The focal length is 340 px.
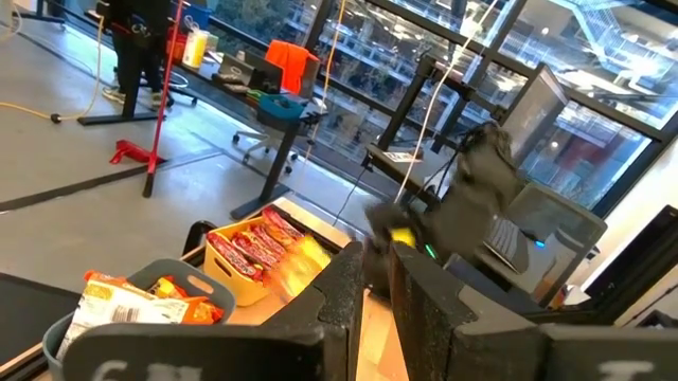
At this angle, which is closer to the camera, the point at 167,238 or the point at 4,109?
the point at 167,238

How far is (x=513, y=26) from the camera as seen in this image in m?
3.303

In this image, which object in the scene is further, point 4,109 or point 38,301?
point 4,109

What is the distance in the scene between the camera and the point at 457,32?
3257 millimetres

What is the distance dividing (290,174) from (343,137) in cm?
82.4

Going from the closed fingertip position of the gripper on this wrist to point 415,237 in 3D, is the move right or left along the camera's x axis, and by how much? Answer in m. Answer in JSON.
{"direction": "right", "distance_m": 0.085}

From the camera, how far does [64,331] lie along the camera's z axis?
0.425 metres

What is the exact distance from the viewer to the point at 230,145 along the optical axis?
10.903 feet

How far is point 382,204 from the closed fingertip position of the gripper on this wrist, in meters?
0.349

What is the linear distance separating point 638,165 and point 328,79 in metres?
3.098

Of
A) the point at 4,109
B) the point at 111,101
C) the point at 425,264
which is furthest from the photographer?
the point at 111,101

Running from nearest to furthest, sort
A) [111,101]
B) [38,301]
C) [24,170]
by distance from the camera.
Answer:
[38,301], [24,170], [111,101]

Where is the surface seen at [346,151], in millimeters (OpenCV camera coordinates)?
(52, -470, 3828)

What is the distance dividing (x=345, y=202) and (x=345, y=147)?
80.8cm

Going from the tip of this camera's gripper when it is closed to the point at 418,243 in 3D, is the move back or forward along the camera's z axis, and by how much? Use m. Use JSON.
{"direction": "forward", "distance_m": 0.336}

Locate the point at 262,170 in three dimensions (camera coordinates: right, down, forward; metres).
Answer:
(-0.734, -0.212, 3.144)

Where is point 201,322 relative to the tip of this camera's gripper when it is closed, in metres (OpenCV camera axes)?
(-0.182, 0.138, 0.308)

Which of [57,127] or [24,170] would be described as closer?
[24,170]

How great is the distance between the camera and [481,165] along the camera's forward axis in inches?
17.94

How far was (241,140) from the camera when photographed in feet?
11.495

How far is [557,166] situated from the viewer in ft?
11.264

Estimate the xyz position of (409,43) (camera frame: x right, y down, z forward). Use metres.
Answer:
(0.668, -1.494, 3.396)

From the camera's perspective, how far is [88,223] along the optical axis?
174.3 cm

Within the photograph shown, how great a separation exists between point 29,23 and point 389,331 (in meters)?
4.853

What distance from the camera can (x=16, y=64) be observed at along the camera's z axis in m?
2.818

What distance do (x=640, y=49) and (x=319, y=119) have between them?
297.8 centimetres

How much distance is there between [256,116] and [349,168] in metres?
1.805
